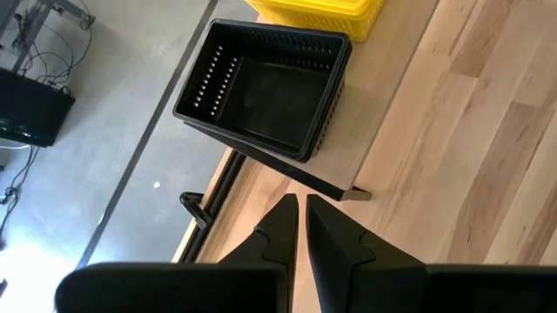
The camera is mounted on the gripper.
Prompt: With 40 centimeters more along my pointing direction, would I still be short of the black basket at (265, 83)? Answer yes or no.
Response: No.

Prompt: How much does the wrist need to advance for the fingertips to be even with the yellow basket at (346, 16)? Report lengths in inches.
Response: About 8 inches, forward only.

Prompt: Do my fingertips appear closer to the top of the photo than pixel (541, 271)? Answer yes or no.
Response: Yes.

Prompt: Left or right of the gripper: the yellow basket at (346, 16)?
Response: The answer is right.

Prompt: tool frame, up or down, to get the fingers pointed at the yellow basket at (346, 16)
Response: In the gripper frame, the vertical direction toward the yellow basket at (346, 16) is up.

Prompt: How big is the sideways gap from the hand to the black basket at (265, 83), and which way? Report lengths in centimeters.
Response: Roughly 3 centimeters to the left for the black basket at (265, 83).

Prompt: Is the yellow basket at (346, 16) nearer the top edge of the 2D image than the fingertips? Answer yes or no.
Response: Yes.

